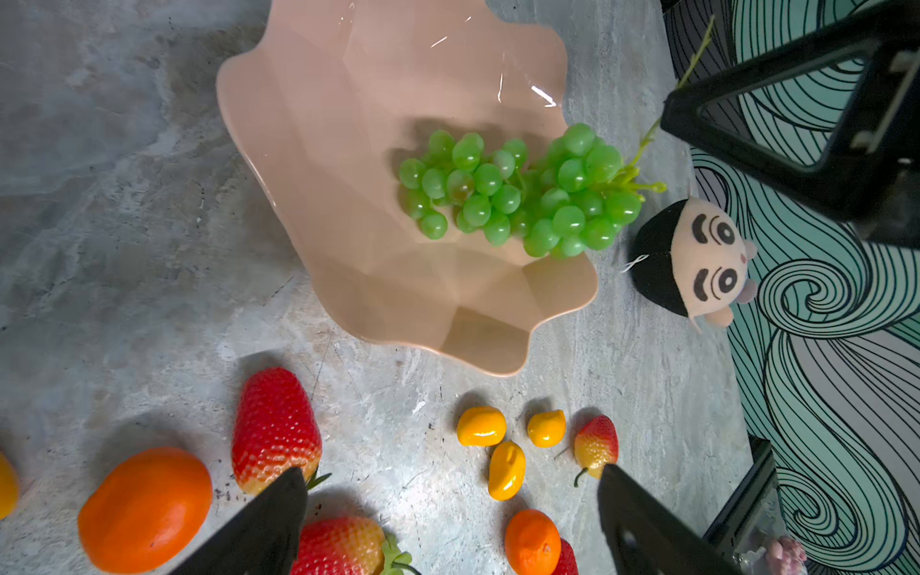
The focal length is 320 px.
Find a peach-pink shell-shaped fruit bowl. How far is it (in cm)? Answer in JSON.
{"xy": [359, 74], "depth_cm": 20.8}
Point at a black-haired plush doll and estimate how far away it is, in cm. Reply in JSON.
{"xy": [691, 270], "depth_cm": 31.8}
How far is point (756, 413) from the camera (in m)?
0.544
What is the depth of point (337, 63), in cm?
19.3
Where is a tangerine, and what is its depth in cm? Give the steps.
Pixel: (142, 518)
Opposite edges: (109, 474), (182, 548)
Size in pixels = sqrt((182 - 109)^2 + (548 - 474)^2) = 104 px
Actual size: about 4.2 cm
Depth = focal length * actual size / size in pixels = 320 * 4.2 / 104 = 12.9 cm
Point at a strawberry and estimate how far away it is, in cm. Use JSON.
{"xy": [276, 434], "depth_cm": 15.8}
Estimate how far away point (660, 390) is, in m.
0.386
